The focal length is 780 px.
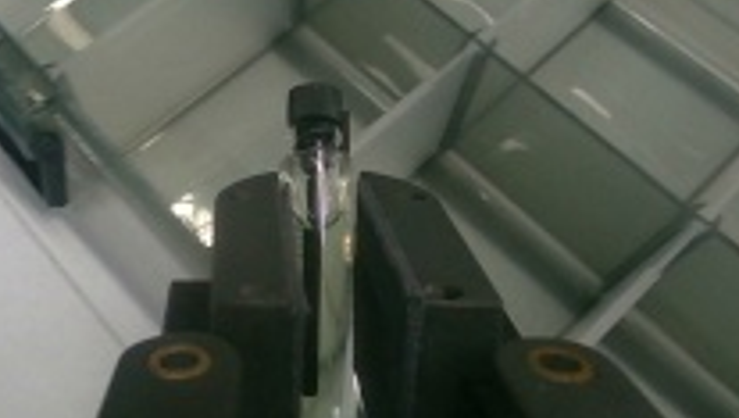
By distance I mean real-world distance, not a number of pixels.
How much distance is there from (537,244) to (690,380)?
0.039 meters

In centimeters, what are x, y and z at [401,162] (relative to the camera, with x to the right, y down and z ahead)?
(0.6, -1.0, 16.6)

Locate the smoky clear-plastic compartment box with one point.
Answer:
[80, 44]

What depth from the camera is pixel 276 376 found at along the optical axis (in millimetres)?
74

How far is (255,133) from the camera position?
0.180 metres

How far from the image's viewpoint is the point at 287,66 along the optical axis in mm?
188

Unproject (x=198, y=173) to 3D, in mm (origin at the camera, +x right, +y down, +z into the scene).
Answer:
(-39, -8, 174)

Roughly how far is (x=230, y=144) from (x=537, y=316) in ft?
0.253

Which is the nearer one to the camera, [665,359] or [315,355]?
[315,355]

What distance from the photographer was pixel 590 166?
5.84 inches

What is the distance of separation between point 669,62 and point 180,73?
0.385ft

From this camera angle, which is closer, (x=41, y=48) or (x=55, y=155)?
(x=55, y=155)

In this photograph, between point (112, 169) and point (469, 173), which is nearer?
point (112, 169)

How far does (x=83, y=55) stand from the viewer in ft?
0.451

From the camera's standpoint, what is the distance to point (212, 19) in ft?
0.531

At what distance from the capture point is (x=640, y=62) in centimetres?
19.9

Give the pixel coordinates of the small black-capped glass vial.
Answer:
(319, 158)

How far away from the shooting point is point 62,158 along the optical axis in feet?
0.495
